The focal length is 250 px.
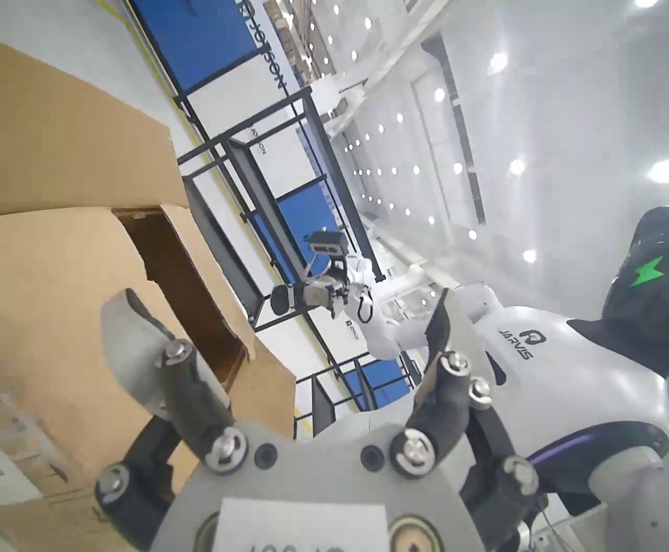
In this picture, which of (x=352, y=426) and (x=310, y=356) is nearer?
(x=352, y=426)

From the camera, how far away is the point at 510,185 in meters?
4.74

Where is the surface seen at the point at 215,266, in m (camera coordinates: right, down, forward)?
(-0.169, -0.023, 0.403)

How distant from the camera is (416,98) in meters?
5.28

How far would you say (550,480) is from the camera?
320 mm

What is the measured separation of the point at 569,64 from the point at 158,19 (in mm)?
5316

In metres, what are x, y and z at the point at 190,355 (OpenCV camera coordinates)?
(-0.039, 0.023, 0.075)

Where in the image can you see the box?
(62, 262)

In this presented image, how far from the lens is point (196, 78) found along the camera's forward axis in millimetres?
2460

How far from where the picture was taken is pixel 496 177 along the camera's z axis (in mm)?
4918

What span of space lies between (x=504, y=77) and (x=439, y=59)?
144.0cm

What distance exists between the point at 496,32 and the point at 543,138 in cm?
184.2

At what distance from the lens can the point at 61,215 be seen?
17.6 cm

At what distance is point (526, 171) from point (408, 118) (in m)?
2.81

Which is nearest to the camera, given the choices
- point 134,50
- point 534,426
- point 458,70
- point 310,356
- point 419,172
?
point 534,426

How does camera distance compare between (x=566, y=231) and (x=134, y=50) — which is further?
(x=566, y=231)

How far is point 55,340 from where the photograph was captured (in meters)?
0.15

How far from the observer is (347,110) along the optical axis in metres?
5.96
